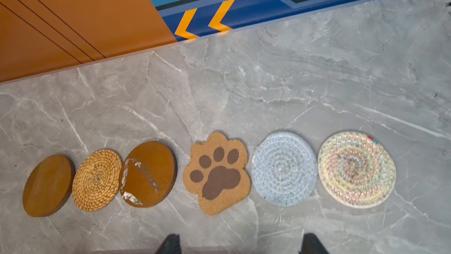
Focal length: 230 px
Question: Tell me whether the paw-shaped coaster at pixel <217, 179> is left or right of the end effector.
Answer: left

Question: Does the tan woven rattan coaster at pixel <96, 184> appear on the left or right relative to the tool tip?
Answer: left

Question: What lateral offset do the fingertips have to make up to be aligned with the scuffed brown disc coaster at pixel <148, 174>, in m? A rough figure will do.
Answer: 0.17 m to the left

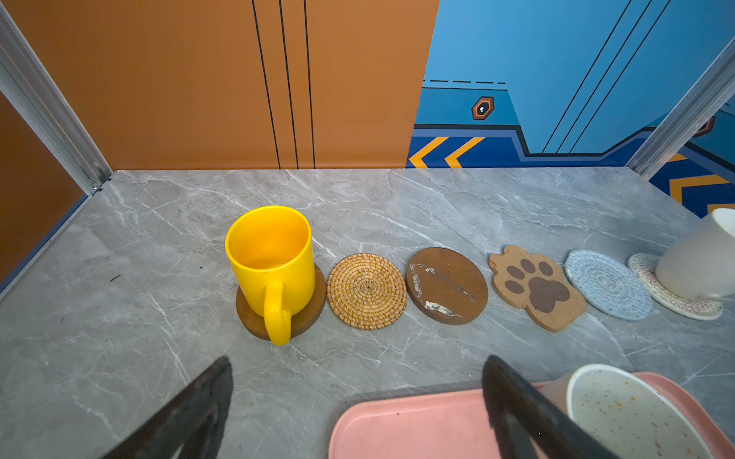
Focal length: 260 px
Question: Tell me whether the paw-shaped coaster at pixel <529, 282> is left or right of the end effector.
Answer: right

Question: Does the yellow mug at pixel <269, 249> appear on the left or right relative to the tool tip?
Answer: left

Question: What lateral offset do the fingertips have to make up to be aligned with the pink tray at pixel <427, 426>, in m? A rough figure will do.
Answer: 0.07 m to the right

